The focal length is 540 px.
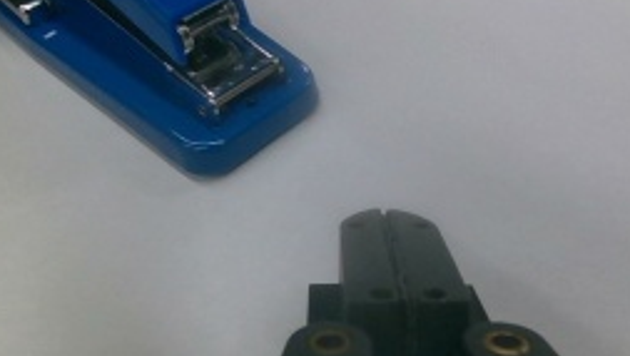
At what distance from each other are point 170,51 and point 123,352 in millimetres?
78

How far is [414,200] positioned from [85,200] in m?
0.089

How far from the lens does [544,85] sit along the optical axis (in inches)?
6.99

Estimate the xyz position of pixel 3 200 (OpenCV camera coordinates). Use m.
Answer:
(-0.084, 0.006, 0.149)

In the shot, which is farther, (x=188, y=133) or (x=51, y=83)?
(x=51, y=83)

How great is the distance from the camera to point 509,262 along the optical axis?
0.443 feet

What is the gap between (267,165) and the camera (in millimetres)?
156

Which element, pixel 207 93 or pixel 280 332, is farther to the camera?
pixel 207 93

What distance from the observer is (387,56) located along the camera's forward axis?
188 millimetres

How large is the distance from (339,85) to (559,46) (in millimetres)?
80

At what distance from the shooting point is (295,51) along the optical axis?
18.9cm

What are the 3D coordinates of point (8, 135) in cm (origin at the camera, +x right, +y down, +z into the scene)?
(-9.1, -1.2, 16.5)

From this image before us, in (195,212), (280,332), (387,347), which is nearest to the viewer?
(387,347)

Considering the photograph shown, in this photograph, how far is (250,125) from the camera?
0.152 metres

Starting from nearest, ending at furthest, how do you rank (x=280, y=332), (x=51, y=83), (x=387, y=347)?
1. (x=387, y=347)
2. (x=280, y=332)
3. (x=51, y=83)

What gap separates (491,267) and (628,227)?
0.136 ft

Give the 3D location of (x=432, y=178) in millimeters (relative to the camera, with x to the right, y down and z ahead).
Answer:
(33, 0, 153)

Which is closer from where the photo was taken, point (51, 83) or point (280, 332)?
point (280, 332)

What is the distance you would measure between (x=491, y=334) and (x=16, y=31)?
7.12 inches

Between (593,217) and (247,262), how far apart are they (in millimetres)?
94

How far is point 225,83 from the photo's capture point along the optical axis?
15.2 centimetres

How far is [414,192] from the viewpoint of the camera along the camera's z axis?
0.150 metres

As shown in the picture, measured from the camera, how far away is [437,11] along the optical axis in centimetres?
20.3
